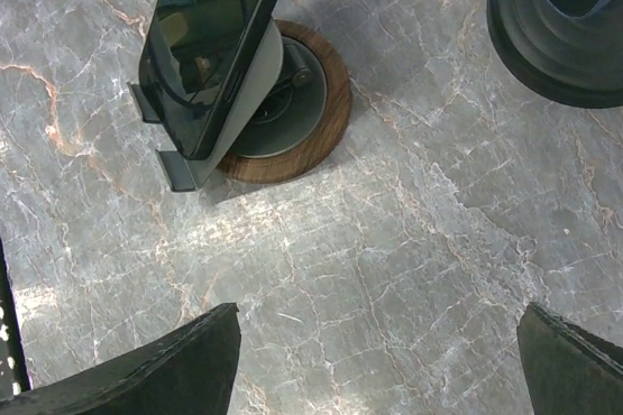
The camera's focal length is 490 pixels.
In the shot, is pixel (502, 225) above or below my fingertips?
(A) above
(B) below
A
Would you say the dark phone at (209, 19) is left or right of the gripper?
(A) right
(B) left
B
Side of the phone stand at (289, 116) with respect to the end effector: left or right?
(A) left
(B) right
A
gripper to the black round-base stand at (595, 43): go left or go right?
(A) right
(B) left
A
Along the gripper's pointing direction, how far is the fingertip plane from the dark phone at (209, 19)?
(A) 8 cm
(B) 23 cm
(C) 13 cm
C
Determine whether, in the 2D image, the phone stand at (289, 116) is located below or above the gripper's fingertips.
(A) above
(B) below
A
